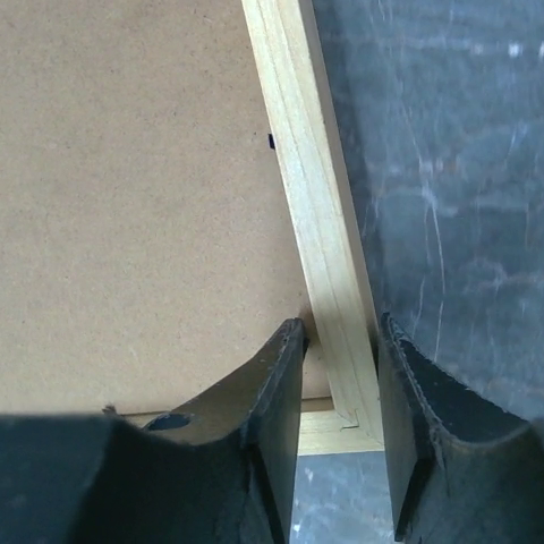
* **claw tip to the brown backing board @ [86, 277] distance (meters):** 0.091
* **distance from fingertips to the wood strip @ [326, 223] (meters):** 0.033
